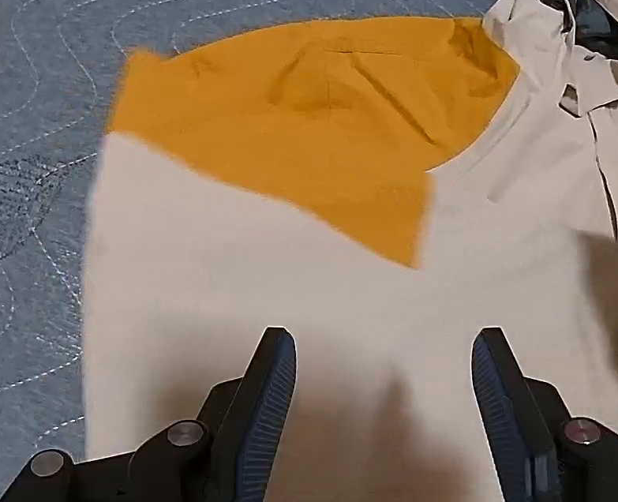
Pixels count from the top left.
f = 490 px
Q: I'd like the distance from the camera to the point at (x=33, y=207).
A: 10.8 inches
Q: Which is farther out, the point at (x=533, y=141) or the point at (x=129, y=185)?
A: the point at (x=533, y=141)
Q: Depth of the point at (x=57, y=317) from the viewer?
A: 10.0 inches
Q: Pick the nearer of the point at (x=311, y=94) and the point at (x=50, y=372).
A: the point at (x=50, y=372)
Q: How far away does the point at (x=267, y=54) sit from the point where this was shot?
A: 12.2 inches
